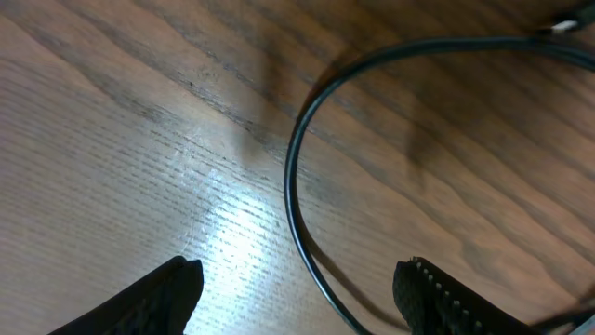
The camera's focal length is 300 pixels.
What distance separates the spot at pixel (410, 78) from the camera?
I'd say 4.4in.
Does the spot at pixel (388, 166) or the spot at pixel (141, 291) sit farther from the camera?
The farther one is the spot at pixel (388, 166).
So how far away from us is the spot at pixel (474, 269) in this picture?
Depth: 5.6in.
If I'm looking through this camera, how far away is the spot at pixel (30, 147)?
Somewhere near 4.8in.
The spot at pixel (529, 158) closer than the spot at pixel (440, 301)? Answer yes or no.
No
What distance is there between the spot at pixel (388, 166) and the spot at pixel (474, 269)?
Straight line: 2.8in.
